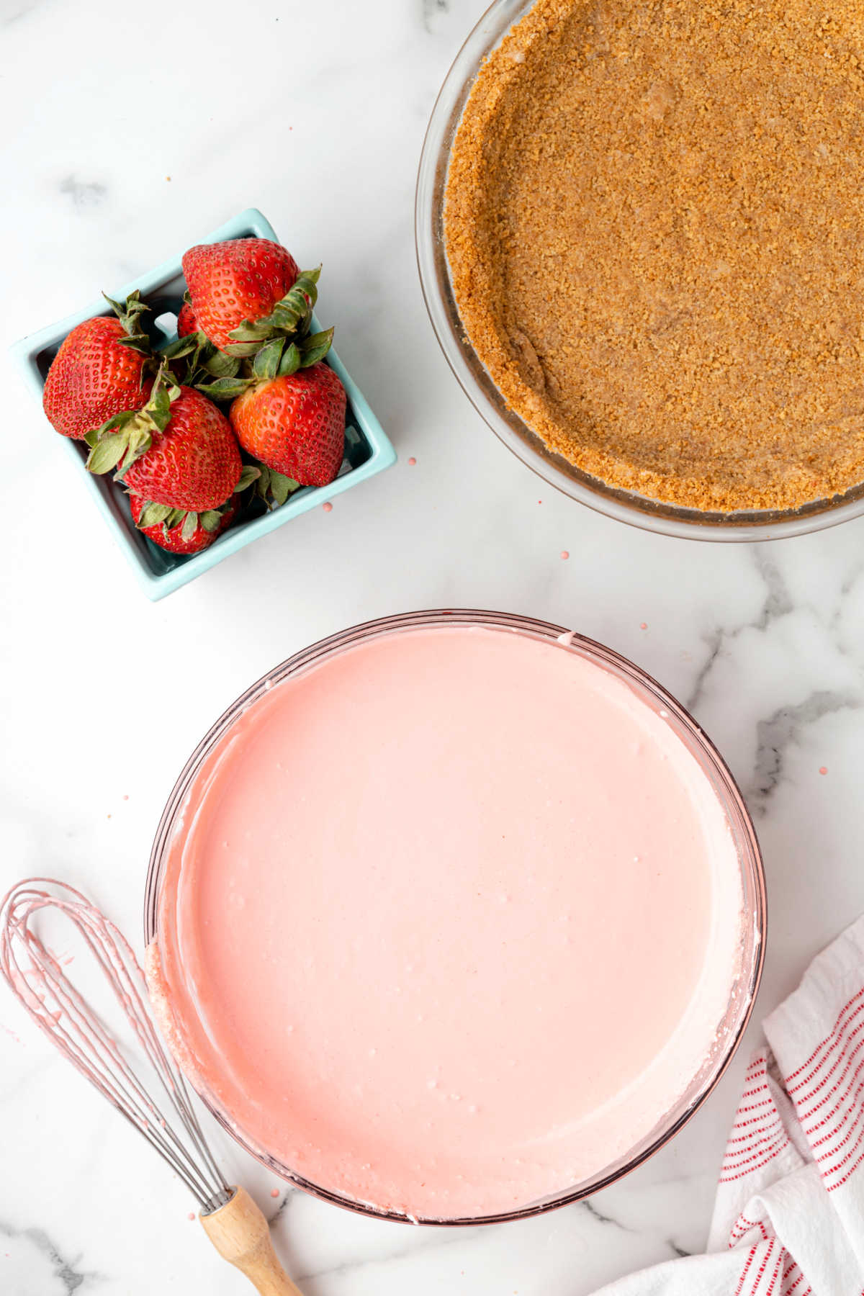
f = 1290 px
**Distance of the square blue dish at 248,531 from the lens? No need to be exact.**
20 inches.

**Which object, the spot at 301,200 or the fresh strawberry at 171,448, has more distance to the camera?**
The spot at 301,200.

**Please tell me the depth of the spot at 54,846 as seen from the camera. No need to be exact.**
23 inches.

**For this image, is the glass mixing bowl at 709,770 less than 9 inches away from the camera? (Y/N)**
N.

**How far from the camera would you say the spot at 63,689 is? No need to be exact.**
23 inches.

